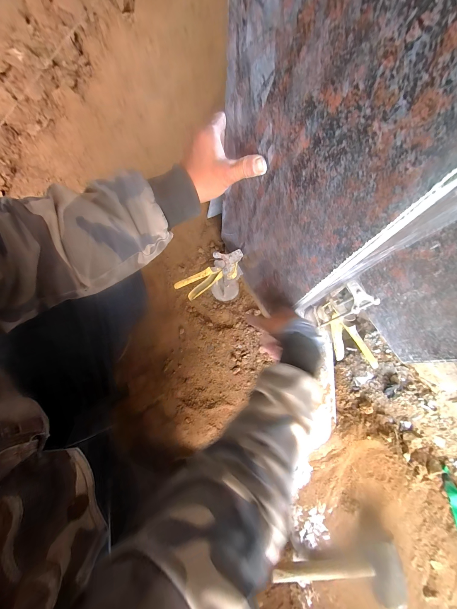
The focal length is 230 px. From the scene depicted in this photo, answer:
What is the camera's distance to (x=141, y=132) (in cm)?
93.1

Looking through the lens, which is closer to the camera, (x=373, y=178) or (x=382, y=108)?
(x=382, y=108)

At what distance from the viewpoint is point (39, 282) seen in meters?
0.27

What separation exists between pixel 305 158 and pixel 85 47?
1.26 meters

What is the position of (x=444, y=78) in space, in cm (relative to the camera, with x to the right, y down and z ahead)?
(11.6, -12.0, 13.2)

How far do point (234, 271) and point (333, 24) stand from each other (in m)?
0.45

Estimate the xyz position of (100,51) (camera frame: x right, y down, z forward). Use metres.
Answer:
(-0.507, -0.992, 0.947)

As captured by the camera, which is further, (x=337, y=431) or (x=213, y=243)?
(x=213, y=243)

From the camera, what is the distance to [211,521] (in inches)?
6.93

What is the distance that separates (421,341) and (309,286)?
1.113ft

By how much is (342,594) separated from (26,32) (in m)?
1.95

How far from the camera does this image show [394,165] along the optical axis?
17.3 centimetres

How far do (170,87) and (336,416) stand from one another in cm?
130.6

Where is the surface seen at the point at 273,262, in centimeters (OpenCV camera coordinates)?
(8.1, -7.5, 42.6)

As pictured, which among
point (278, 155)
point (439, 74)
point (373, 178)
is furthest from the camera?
point (278, 155)

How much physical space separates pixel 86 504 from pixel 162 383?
447 millimetres

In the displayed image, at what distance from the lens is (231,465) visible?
24.1cm

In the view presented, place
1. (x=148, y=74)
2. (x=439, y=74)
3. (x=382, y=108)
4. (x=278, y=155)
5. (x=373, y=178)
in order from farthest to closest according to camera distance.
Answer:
(x=148, y=74) > (x=278, y=155) > (x=373, y=178) > (x=382, y=108) > (x=439, y=74)

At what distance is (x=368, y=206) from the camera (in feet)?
0.68

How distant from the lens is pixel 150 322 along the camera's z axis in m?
0.67

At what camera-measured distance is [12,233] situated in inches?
9.18

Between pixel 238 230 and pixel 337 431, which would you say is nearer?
pixel 238 230

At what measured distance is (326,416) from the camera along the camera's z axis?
0.57 m
